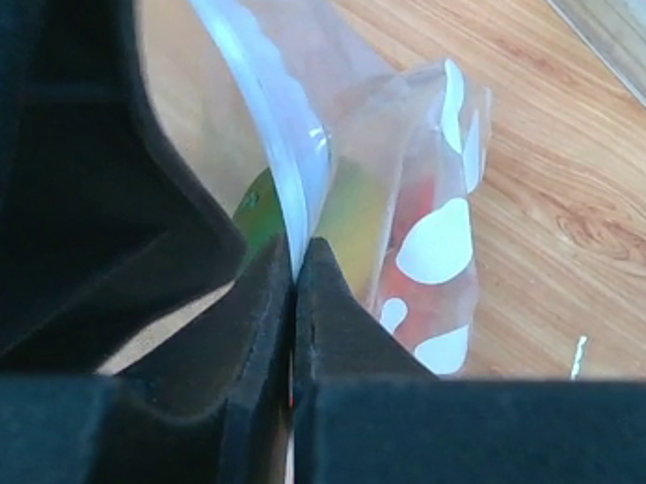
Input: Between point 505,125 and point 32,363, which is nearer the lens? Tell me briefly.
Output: Point 32,363 is nearer the lens.
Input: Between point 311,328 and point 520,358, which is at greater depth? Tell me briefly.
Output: That's point 520,358.
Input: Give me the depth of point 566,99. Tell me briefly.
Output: The camera is 17.3 in from point 566,99.
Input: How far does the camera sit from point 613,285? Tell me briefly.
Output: I'd say 16.4 in.
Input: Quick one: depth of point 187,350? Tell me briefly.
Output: About 3.5 in from the camera.
